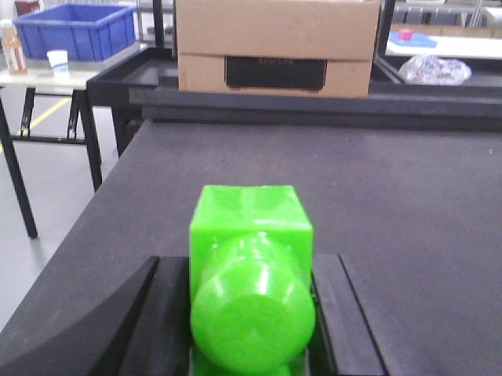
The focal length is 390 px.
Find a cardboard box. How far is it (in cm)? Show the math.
Location: (276, 43)
Edge pixels: (177, 49), (374, 49)
Size in the image = 374 − 177 = 197 px
Actual size ≈ 45.2 cm
Distance from the camera = focal length × actual size ÷ size in the image = 390 × 45.2 ÷ 197 = 89.5 cm
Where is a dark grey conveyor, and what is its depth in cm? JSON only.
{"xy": [377, 204], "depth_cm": 66.7}
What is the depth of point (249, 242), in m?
0.093
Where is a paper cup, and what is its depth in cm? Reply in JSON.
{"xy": [56, 61], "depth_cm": 136.2}
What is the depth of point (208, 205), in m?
0.110
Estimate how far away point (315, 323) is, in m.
0.086
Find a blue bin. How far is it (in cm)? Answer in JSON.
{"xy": [74, 30], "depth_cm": 139.7}
